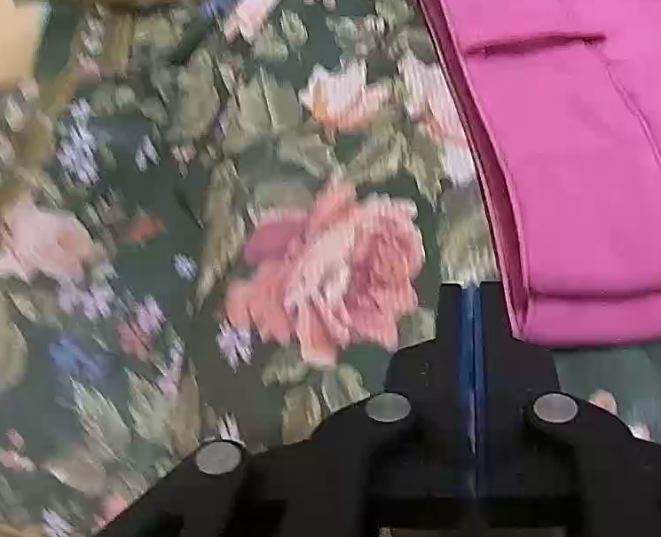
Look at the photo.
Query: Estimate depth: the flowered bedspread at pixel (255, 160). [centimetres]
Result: 19.1 centimetres.
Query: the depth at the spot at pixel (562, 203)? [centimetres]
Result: 12.5 centimetres.
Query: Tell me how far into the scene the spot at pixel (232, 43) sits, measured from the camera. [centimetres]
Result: 25.5 centimetres.
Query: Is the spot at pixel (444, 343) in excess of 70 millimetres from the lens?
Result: Yes.
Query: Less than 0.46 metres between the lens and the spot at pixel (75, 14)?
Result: Yes.
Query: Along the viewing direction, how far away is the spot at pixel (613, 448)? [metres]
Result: 0.067 metres.
